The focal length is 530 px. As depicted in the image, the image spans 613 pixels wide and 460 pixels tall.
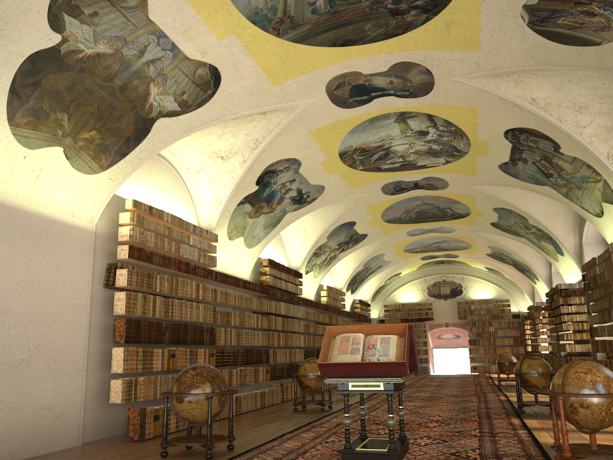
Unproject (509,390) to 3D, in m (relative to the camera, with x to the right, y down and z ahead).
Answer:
(7.80, 5.76, 20.36)

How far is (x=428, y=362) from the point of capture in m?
36.2

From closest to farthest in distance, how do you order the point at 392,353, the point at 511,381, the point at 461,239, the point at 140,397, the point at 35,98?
the point at 392,353 → the point at 35,98 → the point at 140,397 → the point at 511,381 → the point at 461,239

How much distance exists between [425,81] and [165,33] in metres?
5.79

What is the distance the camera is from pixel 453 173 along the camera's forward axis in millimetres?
17880

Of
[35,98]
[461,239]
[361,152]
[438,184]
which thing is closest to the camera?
[35,98]

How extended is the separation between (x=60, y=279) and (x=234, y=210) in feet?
20.8

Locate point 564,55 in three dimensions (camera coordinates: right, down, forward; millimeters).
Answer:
(4557, -3266, 9364)

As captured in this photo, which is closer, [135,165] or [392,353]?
[392,353]

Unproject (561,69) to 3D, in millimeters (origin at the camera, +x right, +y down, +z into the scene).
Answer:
(4715, -3164, 9802)

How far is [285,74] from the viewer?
1112 cm

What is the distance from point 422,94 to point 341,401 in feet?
33.1

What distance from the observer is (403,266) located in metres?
35.3

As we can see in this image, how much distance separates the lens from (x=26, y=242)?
894 cm

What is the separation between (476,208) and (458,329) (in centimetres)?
1724

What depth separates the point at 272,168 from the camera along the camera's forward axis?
48.6 feet

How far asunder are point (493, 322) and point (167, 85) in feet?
103

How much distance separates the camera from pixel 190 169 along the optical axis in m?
14.2

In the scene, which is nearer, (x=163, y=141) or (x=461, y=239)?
(x=163, y=141)

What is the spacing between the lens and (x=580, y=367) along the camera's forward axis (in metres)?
7.06

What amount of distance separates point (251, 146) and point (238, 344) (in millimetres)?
5748

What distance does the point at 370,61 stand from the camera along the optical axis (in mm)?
11077

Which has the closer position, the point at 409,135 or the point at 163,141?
the point at 163,141
